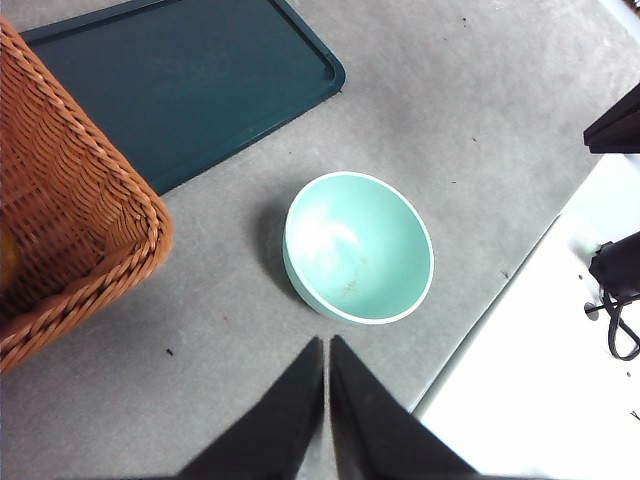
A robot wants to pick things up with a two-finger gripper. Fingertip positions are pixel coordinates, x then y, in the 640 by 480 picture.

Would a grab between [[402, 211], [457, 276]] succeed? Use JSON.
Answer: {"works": false, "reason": "finger_hits_object"}

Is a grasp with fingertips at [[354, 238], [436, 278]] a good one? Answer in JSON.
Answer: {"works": true}

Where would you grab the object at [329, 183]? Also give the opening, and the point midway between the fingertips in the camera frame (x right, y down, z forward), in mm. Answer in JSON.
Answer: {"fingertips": [[275, 197], [314, 224]], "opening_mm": 38, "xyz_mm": [-26, -23, 357]}

